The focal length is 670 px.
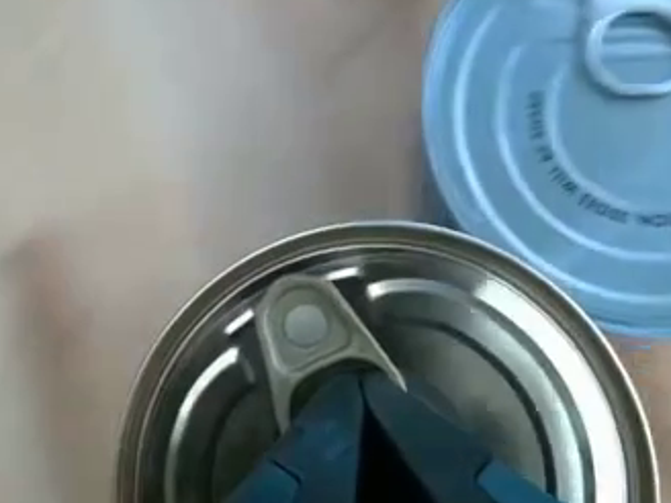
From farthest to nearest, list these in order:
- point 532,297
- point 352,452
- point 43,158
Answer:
point 43,158, point 532,297, point 352,452

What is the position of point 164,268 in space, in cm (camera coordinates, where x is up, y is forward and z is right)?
(-0.4, 14.2, -3.7)

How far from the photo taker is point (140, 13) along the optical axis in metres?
0.15

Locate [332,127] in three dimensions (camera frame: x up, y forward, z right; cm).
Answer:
(2.7, 14.8, -0.1)

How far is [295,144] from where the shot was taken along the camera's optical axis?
0.481ft

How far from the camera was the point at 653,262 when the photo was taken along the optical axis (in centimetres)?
12.2

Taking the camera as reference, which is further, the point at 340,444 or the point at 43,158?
the point at 43,158

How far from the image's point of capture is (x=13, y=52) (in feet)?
0.49

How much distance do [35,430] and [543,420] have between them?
0.333 feet

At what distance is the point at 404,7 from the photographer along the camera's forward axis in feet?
0.50

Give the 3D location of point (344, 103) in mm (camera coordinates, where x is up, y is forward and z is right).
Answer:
(32, 148, 2)

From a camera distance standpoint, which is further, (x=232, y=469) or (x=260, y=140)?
(x=260, y=140)

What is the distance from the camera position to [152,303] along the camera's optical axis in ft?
0.46

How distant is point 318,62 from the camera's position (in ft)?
0.49

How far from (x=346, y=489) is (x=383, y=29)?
11.2 centimetres

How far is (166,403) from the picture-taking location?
11.3cm

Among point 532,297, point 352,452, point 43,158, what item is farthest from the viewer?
point 43,158

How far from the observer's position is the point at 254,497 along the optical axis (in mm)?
65

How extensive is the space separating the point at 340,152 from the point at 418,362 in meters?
0.05

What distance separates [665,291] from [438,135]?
0.161 ft

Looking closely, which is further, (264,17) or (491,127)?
(264,17)

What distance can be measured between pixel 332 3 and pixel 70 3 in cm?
5.9
